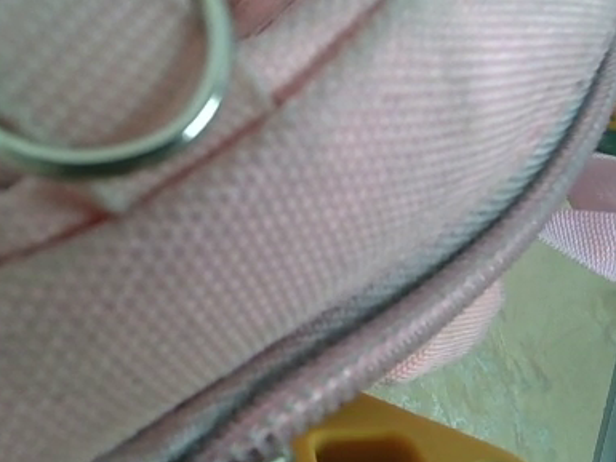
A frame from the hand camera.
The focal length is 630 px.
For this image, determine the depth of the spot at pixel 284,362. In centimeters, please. 6.6 cm
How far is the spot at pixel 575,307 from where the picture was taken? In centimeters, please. 42.1 cm
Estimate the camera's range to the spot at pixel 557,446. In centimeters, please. 35.6 cm
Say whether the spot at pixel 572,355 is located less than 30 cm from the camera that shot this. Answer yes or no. no
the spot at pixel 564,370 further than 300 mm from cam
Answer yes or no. yes
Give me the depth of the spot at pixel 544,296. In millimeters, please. 410 mm
